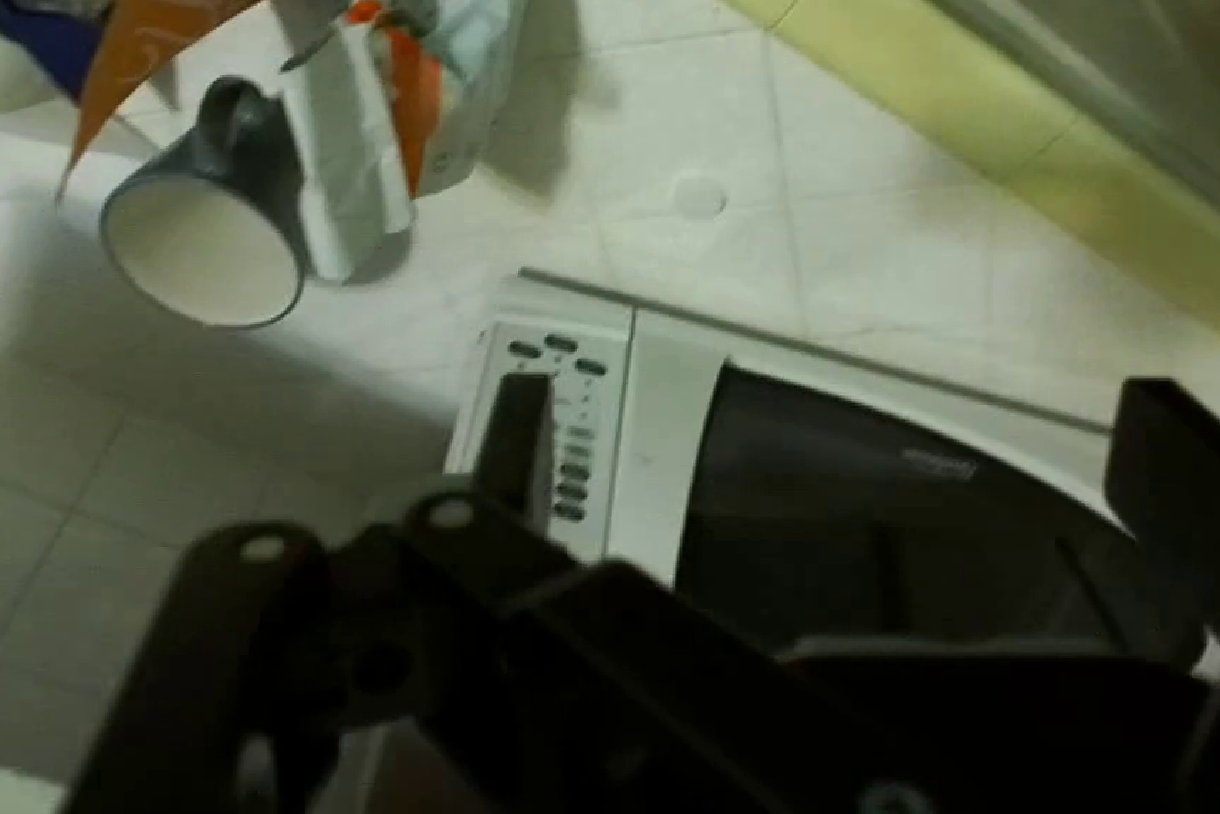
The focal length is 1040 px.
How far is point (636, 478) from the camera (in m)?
0.513
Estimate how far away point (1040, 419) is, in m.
0.662
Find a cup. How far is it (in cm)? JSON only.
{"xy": [198, 219], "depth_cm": 48.2}
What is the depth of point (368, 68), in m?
0.370
